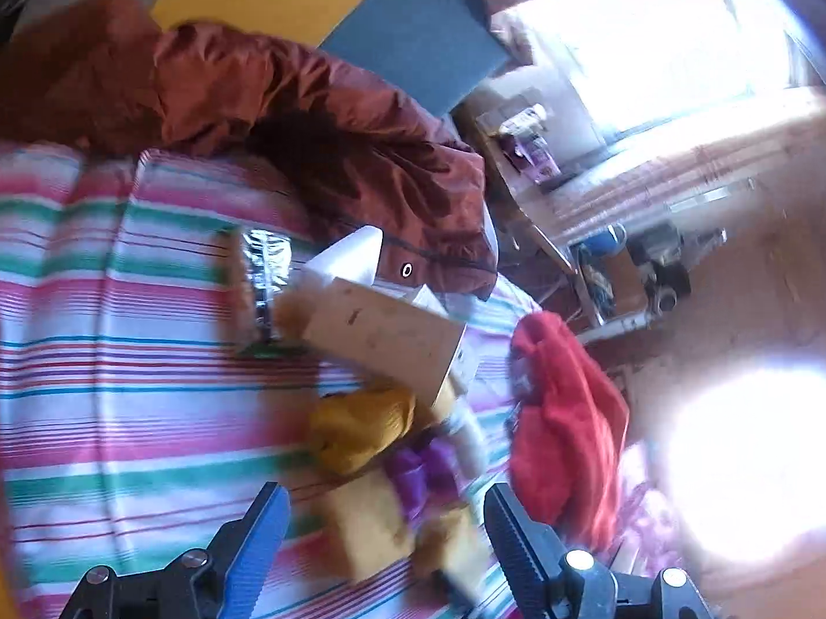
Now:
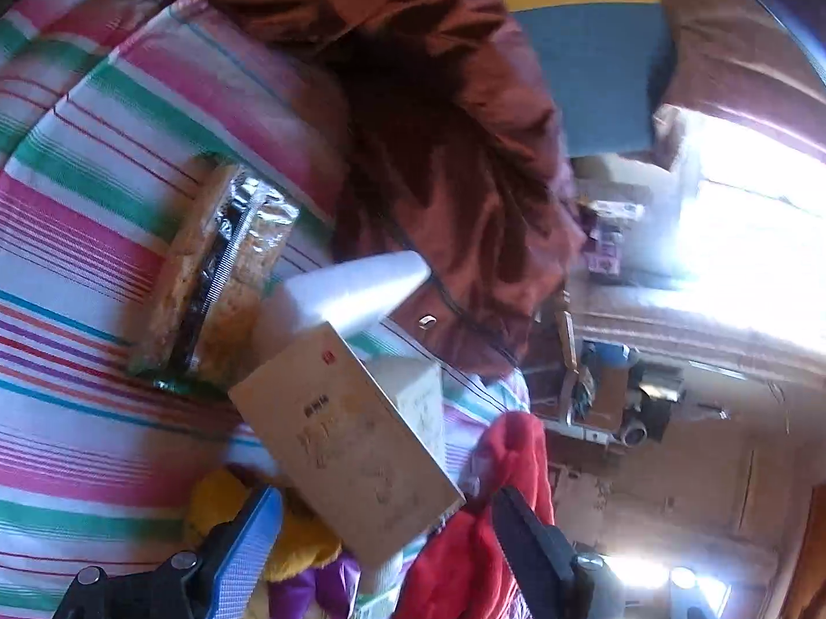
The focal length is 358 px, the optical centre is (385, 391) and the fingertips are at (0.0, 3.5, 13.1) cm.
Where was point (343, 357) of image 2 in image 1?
[355, 287]
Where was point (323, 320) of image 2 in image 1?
[335, 276]
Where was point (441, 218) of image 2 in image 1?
[374, 199]
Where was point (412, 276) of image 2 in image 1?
[373, 238]
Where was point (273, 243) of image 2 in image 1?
[286, 258]
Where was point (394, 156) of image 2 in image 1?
[324, 181]
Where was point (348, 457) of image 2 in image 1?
[385, 334]
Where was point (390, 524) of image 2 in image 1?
[433, 353]
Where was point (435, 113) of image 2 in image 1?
[329, 142]
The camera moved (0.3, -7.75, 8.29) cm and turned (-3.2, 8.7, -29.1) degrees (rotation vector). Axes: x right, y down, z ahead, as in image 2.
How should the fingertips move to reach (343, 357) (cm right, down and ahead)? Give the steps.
Same point in image 1: (355, 287)
Lens distortion: small
Corrected for the turn = (355, 287) rotated by (3.2, -8.7, 29.1) degrees = (362, 249)
Disparity in y = 249 - 357 = -108 px
Pixels from centre = 249 - 391 = -142 px
Depth = (focal length * move down - pixels from centre * move ahead) / disparity = (358 * (-7.75) - (-142) * 8.29) / (-108) = (-2774.5 - (-1177.18)) / (-108) = -1597.32 / (-108) = 14.8 cm
Right of the camera = (x - centre x) * depth / focal length = (343 - 385) * 14.8 / 358 = -1.7 cm
Down from the camera = (y - centre y) * depth / focal length = (357 - 391) * 14.8 / 358 = -1.4 cm
From the fingertips = (right, down, depth) - fingertips = (-1.7, -1.4, 14.8) - (0.0, 3.5, 13.1) = (-1.7, -4.9, 1.7) cm
Is that point where the fingertips would close? no
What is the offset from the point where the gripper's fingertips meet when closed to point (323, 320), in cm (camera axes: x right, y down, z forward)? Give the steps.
Same point in image 1: (335, 276)
Lens distortion: too large to triangulate
Estimated depth: about 14.3 cm
Right of the camera = (x - centre x) * depth / focal length = (323 - 385) * 14.3 / 358 = -2.5 cm
Down from the camera = (y - centre y) * depth / focal length = (320 - 391) * 14.3 / 358 = -2.8 cm
From the fingertips = (right, down, depth) - fingertips = (-2.5, -2.8, 14.3) - (0.0, 3.5, 13.1) = (-2.5, -6.3, 1.2) cm
Is that point where the fingertips would close? no
